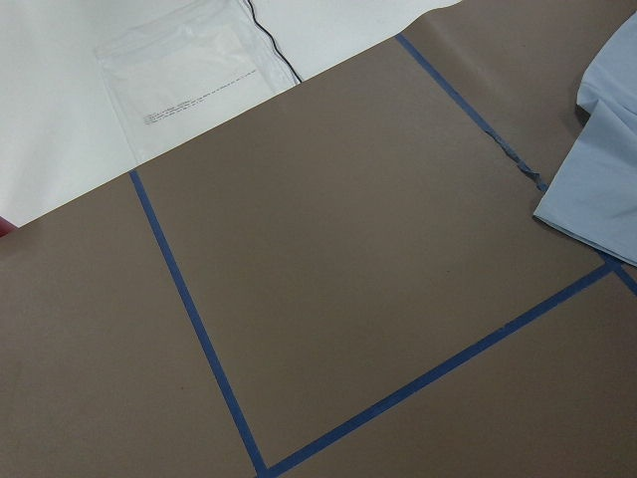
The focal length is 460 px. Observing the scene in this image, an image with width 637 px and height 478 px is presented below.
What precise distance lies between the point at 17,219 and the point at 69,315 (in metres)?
0.292

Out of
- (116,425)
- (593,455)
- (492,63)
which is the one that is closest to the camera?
(593,455)

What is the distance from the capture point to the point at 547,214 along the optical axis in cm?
49.7

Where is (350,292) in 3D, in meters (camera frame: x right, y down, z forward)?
(0.034, 0.054, 0.491)

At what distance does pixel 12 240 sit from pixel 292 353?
0.384 m

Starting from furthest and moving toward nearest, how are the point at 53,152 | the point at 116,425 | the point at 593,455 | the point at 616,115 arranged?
the point at 53,152, the point at 616,115, the point at 116,425, the point at 593,455

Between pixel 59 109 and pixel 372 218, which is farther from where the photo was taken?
pixel 59 109

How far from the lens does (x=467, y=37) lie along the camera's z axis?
619mm

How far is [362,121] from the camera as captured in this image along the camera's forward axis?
1.910ft

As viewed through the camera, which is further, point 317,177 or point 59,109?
point 59,109

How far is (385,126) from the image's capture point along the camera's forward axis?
57.5cm

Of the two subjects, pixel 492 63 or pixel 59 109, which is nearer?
pixel 492 63

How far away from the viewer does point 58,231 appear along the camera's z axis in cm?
56.9

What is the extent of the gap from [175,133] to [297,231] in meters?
0.340

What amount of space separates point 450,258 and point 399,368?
0.425 ft

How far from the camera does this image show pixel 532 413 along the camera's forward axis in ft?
1.386

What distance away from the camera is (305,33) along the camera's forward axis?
807 mm

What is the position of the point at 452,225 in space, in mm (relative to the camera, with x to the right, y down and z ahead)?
(147, -18, 509)

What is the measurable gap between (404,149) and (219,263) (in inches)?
10.11

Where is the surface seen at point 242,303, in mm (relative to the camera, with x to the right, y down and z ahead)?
(-83, 67, 502)

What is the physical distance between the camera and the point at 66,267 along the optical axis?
0.547 meters

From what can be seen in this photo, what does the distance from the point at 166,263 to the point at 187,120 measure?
0.315 meters

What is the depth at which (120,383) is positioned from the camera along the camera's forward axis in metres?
0.481
